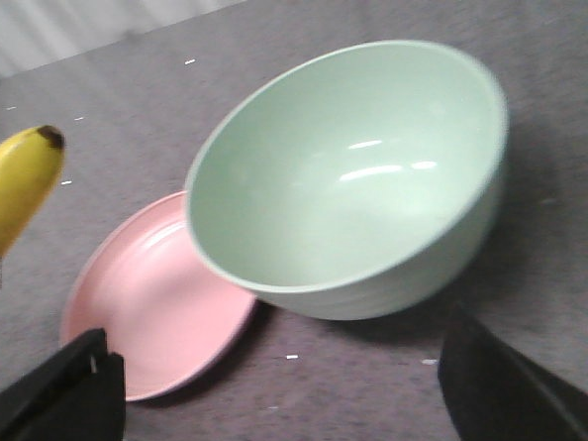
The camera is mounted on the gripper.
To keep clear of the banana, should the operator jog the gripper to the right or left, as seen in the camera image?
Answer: Right.
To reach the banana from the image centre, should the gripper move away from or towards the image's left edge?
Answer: Towards.
